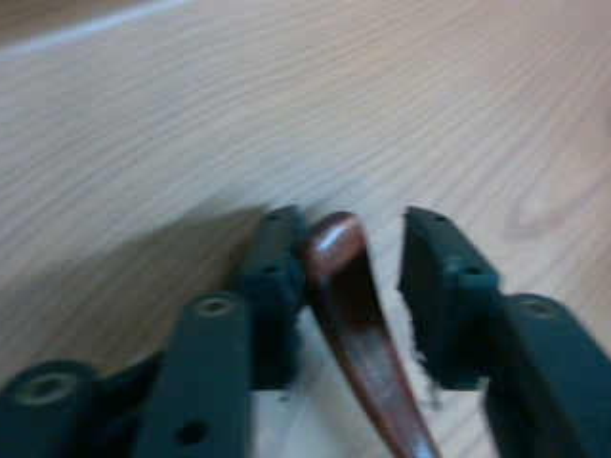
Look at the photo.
Straight-line distance, the point at (197, 124) to the point at (44, 46)? (Unit: centimeters)
~3.3 cm
For this photo, is the point at (149, 60) or the point at (579, 304) closer to the camera?
the point at (149, 60)
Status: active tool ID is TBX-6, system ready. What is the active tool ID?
The active tool ID is TBX-6.
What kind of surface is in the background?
It is a light surface with a wood-grain pattern.
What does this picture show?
A dark two-fingered gripper is positioned around a shiny reddish-brown, stick-like object above a light wood-grain surface.
